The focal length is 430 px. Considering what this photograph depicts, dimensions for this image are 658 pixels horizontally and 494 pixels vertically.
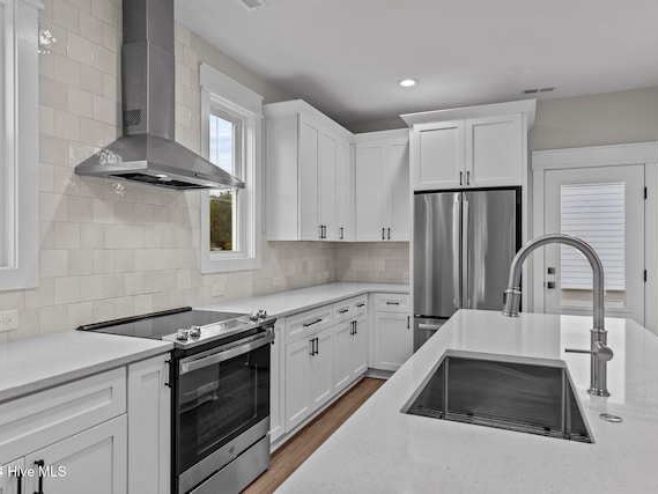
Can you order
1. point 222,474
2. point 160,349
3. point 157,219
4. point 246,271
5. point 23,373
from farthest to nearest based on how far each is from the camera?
1. point 246,271
2. point 157,219
3. point 222,474
4. point 160,349
5. point 23,373

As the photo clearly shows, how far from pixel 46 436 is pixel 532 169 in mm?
4369

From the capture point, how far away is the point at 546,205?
4.27 m

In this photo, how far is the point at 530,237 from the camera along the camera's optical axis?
172 inches

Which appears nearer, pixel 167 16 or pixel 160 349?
pixel 160 349

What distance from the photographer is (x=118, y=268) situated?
2368 millimetres

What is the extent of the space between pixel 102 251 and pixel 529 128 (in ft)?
13.0

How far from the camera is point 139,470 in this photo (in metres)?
1.76

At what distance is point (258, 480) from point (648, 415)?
6.90 ft

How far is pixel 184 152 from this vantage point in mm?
2319

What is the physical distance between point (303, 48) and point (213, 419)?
8.38 ft

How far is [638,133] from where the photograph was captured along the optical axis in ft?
13.0

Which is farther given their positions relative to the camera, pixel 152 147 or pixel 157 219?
pixel 157 219

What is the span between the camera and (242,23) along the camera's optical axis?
2799mm

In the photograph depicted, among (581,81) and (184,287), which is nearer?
(184,287)

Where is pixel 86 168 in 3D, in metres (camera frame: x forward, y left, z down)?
(2.10, 1.18, -0.38)

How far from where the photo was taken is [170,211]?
271 centimetres

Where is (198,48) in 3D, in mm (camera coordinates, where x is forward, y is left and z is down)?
(2939, 886, -1347)

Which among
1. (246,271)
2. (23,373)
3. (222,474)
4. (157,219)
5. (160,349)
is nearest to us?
(23,373)

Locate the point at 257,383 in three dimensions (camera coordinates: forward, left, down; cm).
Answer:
(247, 41, 78)

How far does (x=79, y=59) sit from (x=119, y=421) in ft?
5.69

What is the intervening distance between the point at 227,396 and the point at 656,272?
3906 mm

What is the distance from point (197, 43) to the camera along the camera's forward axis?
9.60 ft
